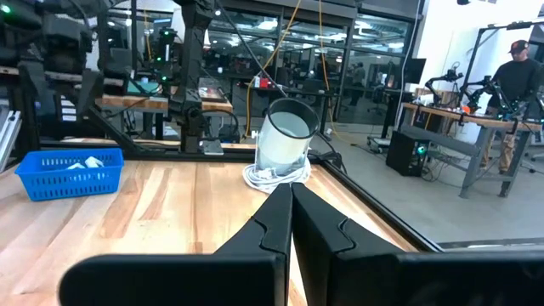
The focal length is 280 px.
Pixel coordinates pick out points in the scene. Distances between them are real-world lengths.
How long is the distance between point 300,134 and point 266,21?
4.65m

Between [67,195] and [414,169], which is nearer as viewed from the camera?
[67,195]

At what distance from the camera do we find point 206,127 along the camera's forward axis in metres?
0.72

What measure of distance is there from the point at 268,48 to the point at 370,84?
2011 mm

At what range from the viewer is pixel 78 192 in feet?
1.59

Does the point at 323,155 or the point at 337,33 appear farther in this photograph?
the point at 337,33

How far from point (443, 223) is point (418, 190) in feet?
2.33

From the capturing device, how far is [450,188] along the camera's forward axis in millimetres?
3253

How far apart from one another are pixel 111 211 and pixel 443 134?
12.939 ft

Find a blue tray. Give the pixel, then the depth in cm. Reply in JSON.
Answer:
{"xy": [70, 172], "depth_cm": 47.0}

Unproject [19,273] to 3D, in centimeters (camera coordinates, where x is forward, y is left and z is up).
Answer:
(31.5, 29.0, -14.1)

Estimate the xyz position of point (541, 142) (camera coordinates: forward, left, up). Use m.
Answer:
(3.504, -3.465, 0.108)

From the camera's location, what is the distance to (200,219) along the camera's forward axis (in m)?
0.47

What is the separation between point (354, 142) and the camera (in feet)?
16.13

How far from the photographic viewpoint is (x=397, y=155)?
3593 millimetres

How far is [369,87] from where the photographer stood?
5176mm

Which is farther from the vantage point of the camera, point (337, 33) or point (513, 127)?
point (337, 33)

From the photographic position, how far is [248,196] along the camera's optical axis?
568mm
